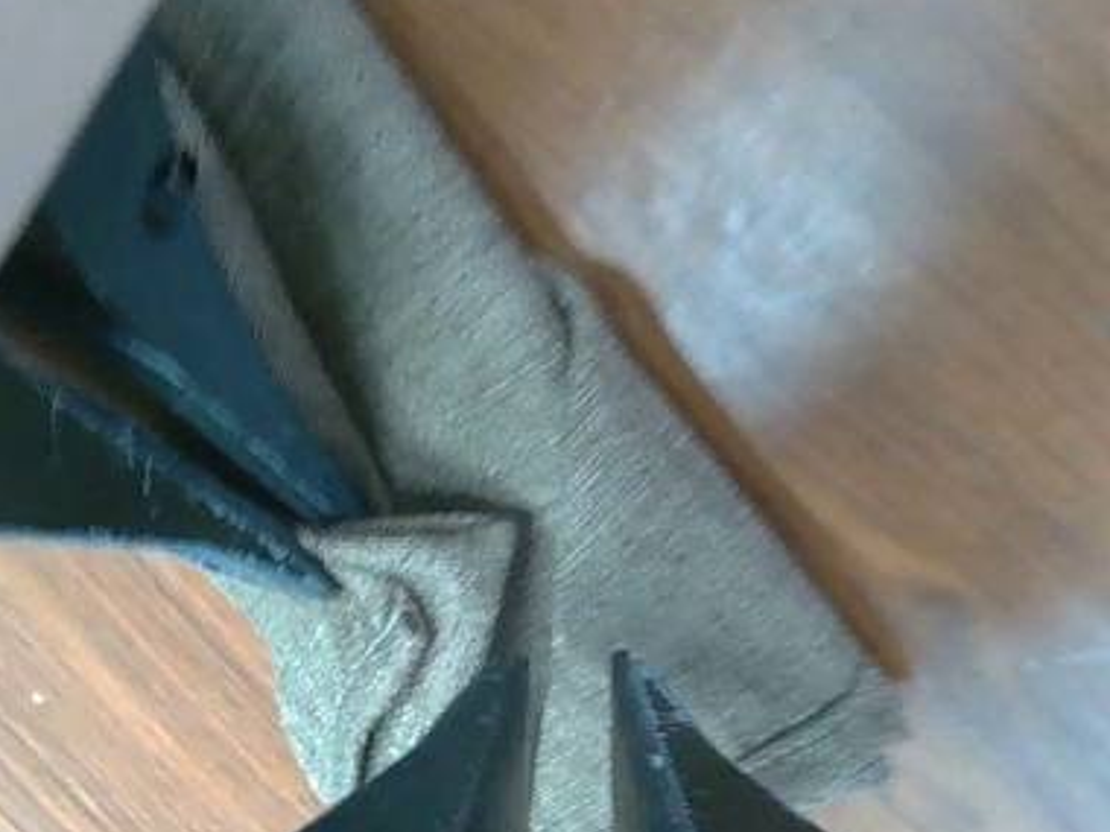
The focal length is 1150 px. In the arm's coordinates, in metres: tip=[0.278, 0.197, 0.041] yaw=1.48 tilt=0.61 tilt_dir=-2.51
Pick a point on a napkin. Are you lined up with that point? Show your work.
Napkin: pixel (495, 383)
Going straight down, the gripper lands at: (619, 621)
Gap right in the image ~ -0.020 m
Gap up in the image ~ 0.032 m
Image right, in the arm's axes = (cos(yaw), sin(yaw)) = (cos(1.48), sin(1.48)) = (0.091, 0.996)
Image up, in the arm's axes = (-sin(yaw), cos(yaw)) = (-0.996, 0.091)
Move = gap right * image right + gap up * image up = -0.020 * (0.091, 0.996) + 0.032 * (-0.996, 0.091) = (-0.034, -0.017) m
Target = tip + move = (0.278, 0.197) + (-0.034, -0.017) = (0.244, 0.180) m
Distance to move = sqrt((-0.034)**2 + (-0.017)**2) = 0.038 m
Lined up (within 0.02 m)? 0.038 >= 0.02, so no
